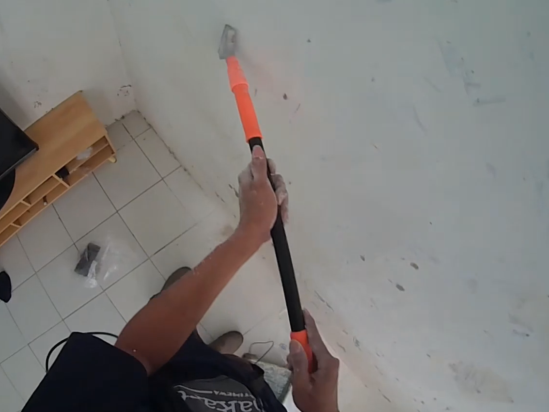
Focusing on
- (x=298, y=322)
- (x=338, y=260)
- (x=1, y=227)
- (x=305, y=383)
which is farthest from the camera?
(x=1, y=227)

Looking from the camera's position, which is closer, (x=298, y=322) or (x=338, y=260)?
(x=298, y=322)

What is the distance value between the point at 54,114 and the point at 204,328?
49.85 inches

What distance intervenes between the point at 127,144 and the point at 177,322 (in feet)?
4.548

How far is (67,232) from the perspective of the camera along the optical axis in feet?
4.218

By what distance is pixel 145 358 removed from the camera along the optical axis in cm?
34.3

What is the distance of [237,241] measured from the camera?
15.99 inches

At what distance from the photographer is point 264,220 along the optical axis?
1.351 ft

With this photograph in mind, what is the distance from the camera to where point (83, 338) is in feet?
0.936

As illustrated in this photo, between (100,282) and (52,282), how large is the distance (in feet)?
0.978

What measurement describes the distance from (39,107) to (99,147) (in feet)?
1.190

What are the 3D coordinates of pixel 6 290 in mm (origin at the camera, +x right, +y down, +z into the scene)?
(-1431, 516, 1094)

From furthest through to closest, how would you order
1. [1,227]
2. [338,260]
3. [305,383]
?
[1,227], [338,260], [305,383]

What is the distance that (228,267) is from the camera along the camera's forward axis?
1.322 ft

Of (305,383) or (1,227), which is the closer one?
(305,383)

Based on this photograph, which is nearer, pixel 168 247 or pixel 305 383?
pixel 305 383

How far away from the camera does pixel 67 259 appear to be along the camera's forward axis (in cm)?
123.6

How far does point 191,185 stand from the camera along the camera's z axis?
151.3cm

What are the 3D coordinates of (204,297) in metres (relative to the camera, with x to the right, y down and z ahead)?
(-0.093, 0.127, 0.391)

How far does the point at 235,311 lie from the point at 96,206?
2.947ft

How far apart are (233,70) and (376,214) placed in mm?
361

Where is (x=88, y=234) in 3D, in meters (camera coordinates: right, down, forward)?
(-0.946, 0.165, 1.318)

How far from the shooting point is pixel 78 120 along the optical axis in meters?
1.029
